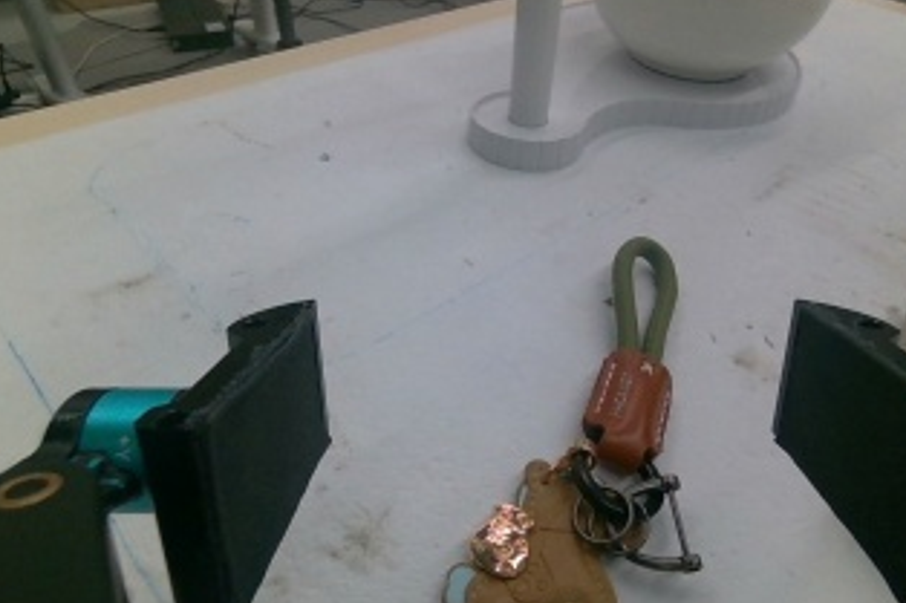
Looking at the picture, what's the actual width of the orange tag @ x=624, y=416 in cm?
2.2 centimetres
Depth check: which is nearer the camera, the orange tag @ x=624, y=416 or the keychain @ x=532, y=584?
The keychain
